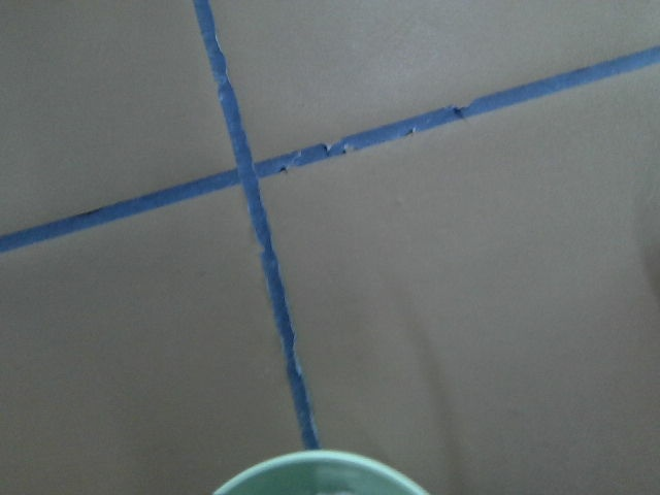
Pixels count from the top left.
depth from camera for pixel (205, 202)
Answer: about 27.8 cm
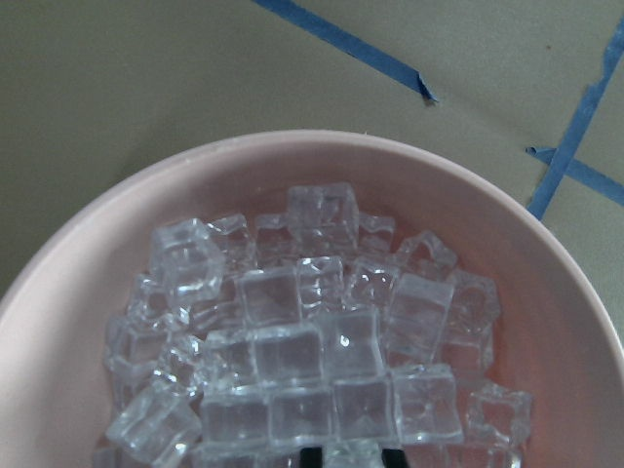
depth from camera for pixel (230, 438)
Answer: about 16.2 cm
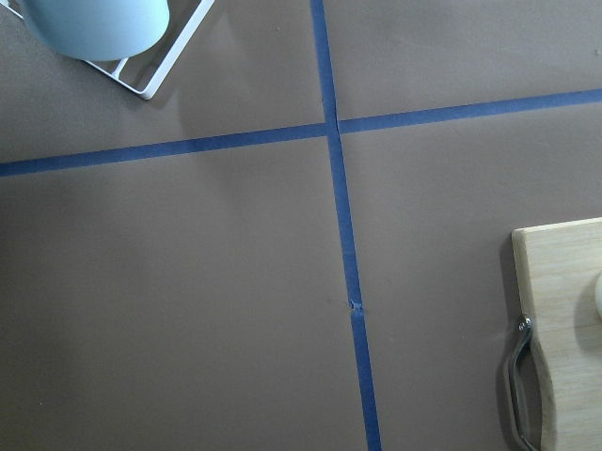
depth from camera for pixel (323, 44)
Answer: about 32.8 cm
